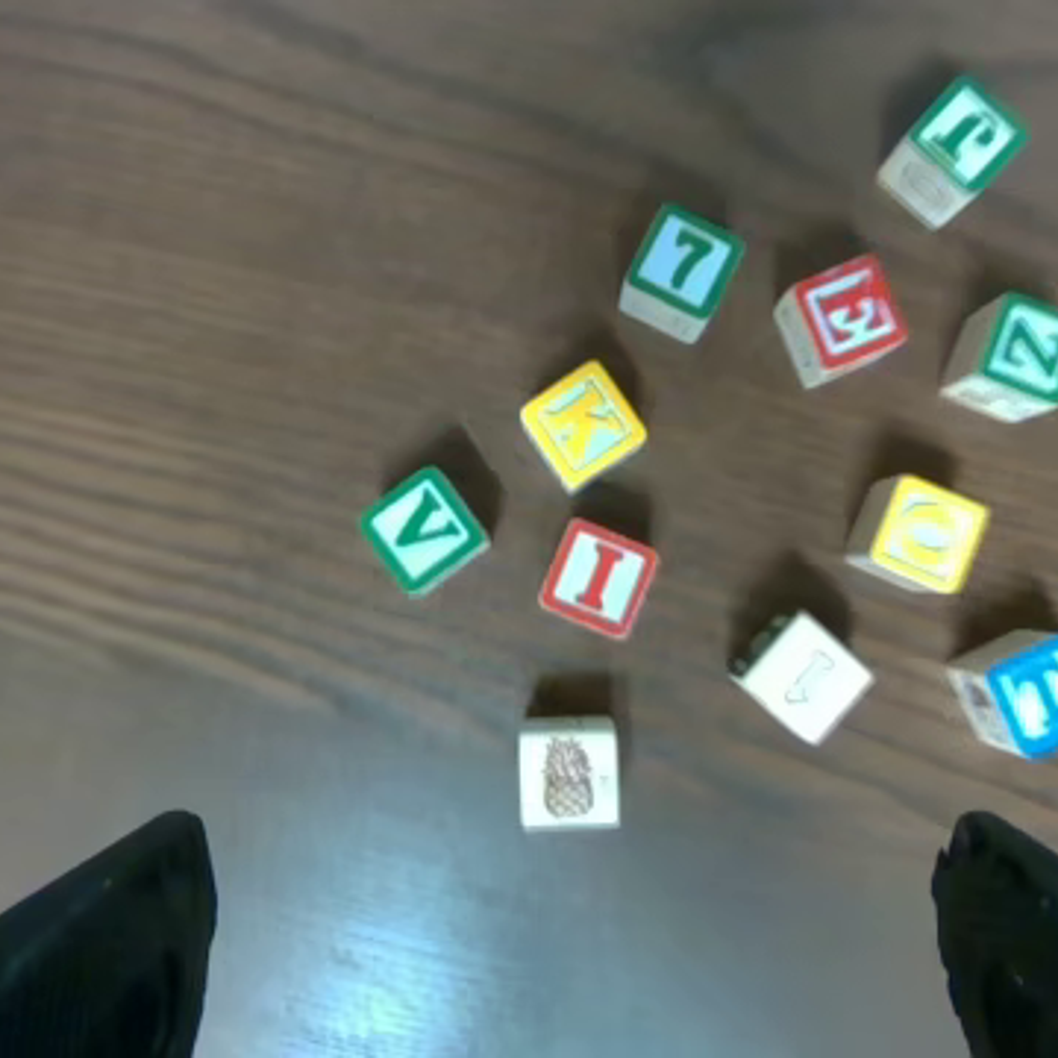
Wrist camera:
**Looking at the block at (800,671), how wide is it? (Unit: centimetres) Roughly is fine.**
Approximately 4 centimetres

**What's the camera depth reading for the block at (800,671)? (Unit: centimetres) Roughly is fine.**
Approximately 30 centimetres

